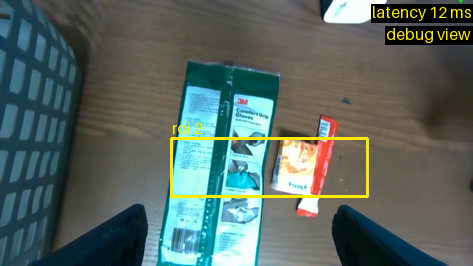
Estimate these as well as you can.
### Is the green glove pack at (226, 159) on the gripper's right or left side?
left

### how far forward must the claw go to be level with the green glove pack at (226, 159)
21.3 cm

